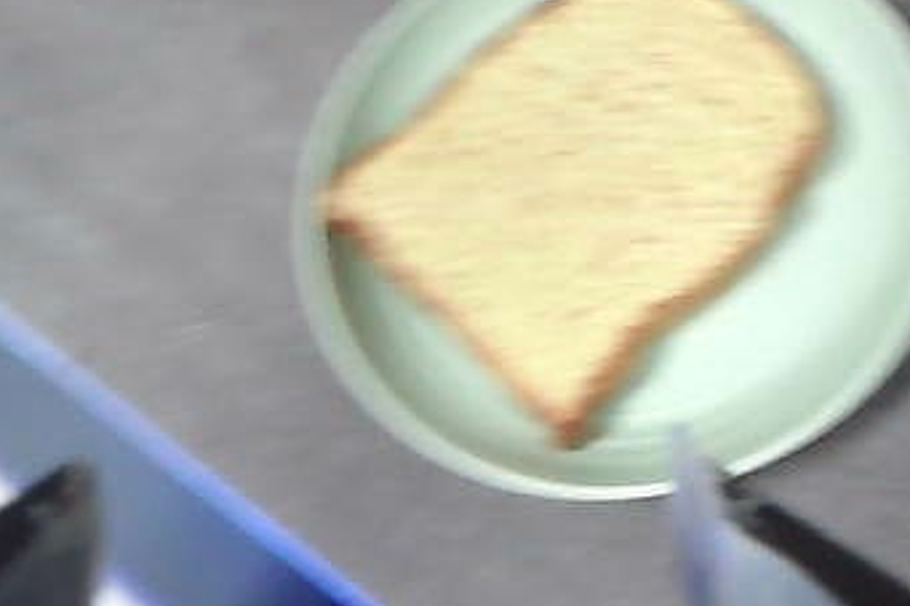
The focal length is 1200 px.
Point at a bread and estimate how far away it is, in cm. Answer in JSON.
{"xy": [607, 161], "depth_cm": 37.6}
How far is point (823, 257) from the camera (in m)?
0.358
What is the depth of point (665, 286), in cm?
35.4
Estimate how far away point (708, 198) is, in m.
0.359
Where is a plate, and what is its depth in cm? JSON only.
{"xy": [785, 353], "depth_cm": 35.2}
